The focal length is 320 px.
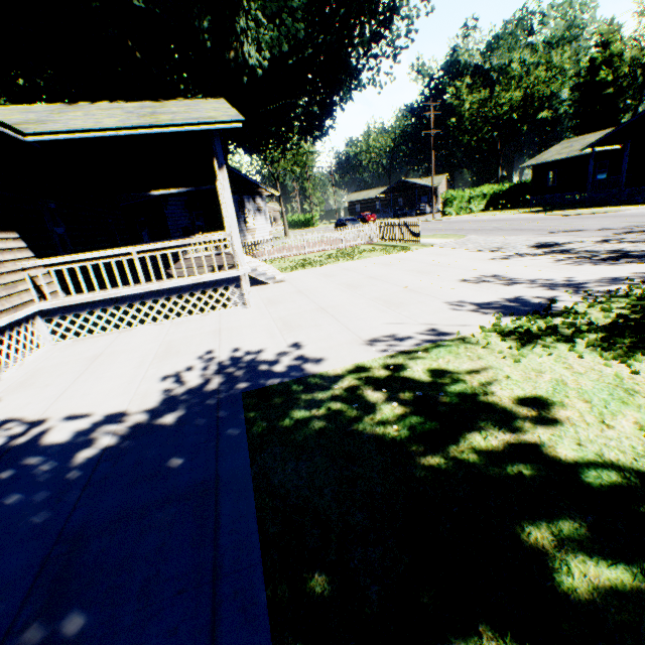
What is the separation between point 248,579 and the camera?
6.94 feet

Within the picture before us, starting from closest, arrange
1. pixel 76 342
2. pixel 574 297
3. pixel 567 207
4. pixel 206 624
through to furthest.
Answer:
1. pixel 206 624
2. pixel 574 297
3. pixel 76 342
4. pixel 567 207

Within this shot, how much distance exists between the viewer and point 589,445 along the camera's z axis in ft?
9.19

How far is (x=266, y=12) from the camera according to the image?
11023 mm

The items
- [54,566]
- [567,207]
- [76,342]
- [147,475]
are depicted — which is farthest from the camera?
[567,207]

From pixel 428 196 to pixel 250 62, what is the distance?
59.6m

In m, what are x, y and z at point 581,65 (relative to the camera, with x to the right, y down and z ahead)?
(35.92, -35.78, 44.81)

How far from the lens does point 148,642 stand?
6.10ft

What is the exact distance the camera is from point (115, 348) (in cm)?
721

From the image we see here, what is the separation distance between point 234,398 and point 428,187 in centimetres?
6649

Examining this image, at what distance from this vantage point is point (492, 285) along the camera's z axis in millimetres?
7988

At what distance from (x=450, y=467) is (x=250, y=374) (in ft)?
10.5

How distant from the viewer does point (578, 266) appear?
8.64 meters

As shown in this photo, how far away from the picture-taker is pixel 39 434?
4.16m

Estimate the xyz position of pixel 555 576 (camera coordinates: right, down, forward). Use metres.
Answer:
(1.38, 1.50, 1.90)

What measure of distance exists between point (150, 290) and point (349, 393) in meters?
6.58

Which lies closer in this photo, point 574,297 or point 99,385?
point 99,385

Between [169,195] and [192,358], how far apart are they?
17.7 meters

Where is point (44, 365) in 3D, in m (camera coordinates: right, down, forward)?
(-5.80, 0.89, 6.74)

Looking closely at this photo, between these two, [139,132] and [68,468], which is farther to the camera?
[139,132]

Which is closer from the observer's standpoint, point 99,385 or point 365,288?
point 99,385

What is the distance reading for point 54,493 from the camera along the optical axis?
3113 millimetres

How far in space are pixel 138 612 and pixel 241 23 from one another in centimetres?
1469
